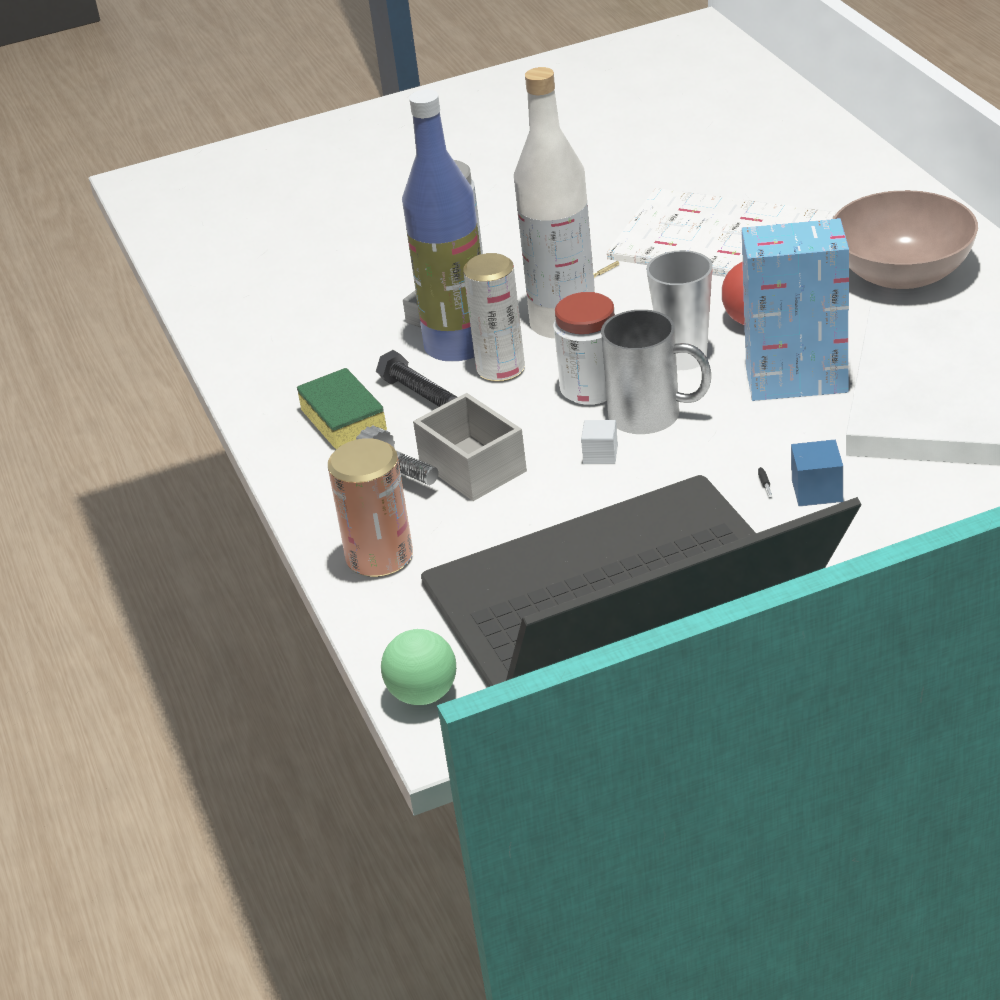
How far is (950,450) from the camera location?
76.28 inches

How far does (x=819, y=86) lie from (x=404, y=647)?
1.212 meters

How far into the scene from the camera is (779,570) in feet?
5.583

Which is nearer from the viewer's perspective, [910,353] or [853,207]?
[910,353]

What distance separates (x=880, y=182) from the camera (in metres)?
2.390

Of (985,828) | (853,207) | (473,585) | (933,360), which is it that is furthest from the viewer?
(853,207)

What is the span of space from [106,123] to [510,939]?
10.323 ft

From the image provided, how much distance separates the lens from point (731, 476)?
196.5cm

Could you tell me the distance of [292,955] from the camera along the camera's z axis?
242.7 centimetres

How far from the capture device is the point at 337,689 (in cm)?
279.8

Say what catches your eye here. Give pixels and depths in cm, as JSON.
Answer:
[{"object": "laptop", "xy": [612, 555], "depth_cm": 186.8}, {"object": "bottle", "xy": [439, 235], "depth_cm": 208.0}]

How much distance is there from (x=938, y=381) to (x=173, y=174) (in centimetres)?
109.3

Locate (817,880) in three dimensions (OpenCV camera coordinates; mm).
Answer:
(257, 308, 1605)

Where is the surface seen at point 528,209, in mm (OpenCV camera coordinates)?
(30, -308, 2102)

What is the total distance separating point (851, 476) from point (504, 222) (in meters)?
0.653

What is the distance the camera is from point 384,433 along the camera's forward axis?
6.600ft

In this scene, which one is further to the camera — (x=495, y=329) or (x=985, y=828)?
(x=495, y=329)

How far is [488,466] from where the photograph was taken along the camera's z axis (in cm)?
196.7
